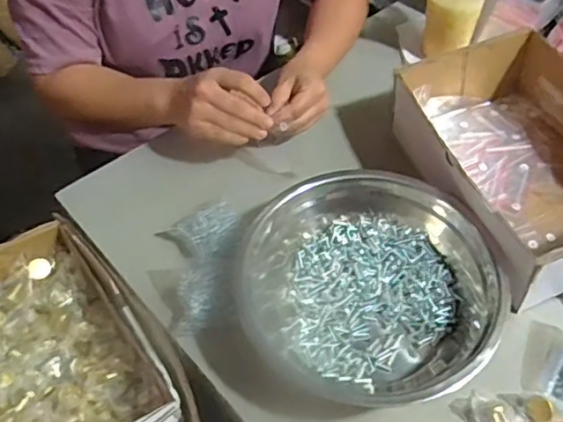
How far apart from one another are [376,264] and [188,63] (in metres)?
0.387

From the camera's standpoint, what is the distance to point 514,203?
0.662 metres

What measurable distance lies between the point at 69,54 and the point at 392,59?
0.440 metres

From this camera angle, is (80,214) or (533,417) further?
(80,214)

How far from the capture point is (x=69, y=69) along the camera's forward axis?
2.538 feet

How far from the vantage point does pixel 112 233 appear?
0.674 m

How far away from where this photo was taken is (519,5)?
77.7 cm

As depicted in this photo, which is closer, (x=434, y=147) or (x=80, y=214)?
(x=434, y=147)

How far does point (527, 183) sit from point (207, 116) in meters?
0.374

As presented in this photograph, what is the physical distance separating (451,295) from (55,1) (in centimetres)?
58.5

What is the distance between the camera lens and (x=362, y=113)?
2.457 feet

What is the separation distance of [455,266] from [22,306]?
0.478 m

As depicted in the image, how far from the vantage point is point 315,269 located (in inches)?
24.35

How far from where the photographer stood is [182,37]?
0.797m

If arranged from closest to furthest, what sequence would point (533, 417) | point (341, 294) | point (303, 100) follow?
point (533, 417) < point (341, 294) < point (303, 100)

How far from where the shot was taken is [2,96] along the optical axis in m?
1.941

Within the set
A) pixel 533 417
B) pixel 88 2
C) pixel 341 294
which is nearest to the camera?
pixel 533 417

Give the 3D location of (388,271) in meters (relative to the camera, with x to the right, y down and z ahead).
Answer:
(0.113, 0.064, 0.616)

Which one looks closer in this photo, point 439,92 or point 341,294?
point 341,294

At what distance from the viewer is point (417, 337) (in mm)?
578

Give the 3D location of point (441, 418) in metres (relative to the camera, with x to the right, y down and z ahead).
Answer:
(0.145, 0.187, 0.530)

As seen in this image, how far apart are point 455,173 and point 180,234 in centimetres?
30.1

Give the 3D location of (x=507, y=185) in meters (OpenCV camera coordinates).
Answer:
(0.264, -0.030, 0.677)
